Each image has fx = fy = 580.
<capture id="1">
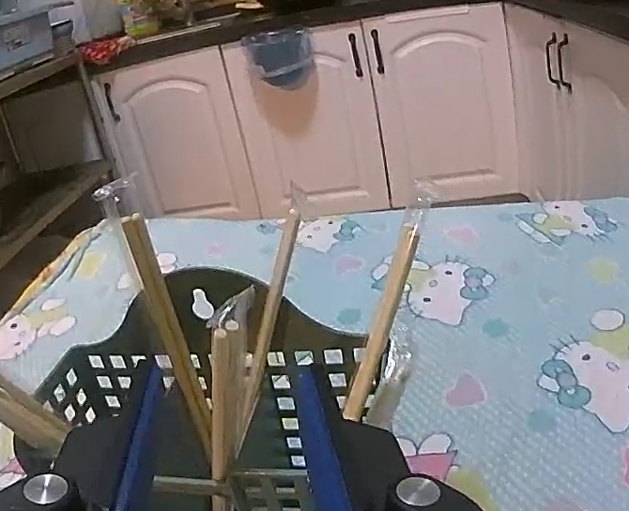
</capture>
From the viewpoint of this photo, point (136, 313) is 27.9 cm away.
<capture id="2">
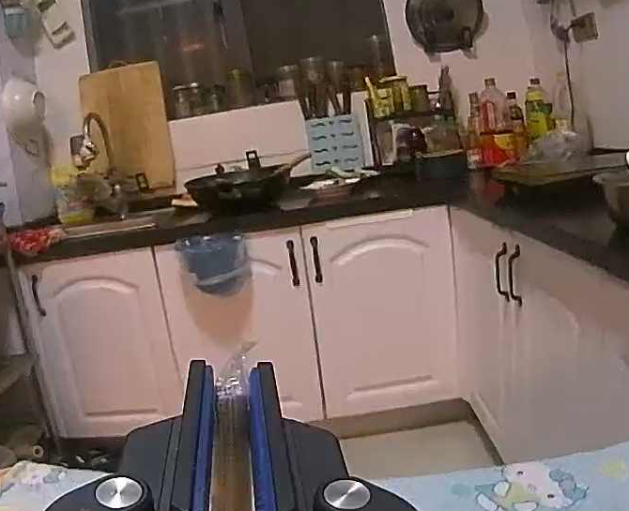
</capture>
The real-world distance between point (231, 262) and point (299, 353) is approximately 34.5 cm.
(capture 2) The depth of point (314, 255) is 154.4 cm.
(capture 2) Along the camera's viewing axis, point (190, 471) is 8.8 cm out.
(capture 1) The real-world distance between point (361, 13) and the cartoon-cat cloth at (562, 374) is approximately 132.5 cm.
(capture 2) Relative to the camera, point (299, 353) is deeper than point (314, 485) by 151.8 cm.
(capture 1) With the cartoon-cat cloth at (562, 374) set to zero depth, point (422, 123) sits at 123.5 cm.
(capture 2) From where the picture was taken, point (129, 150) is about 194.9 cm away.
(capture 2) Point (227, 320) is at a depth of 157.1 cm.
